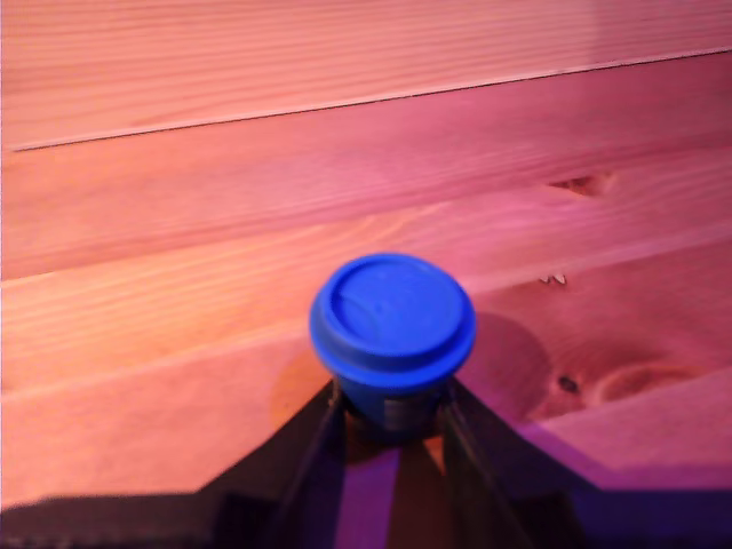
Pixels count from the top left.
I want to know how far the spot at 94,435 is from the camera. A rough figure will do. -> about 13 cm
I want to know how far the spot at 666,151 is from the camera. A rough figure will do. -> about 22 cm
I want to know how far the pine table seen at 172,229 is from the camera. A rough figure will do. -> about 19 cm
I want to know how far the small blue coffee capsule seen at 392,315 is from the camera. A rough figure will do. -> about 11 cm
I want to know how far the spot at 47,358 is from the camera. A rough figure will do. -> about 15 cm
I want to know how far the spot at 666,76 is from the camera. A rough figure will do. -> about 27 cm
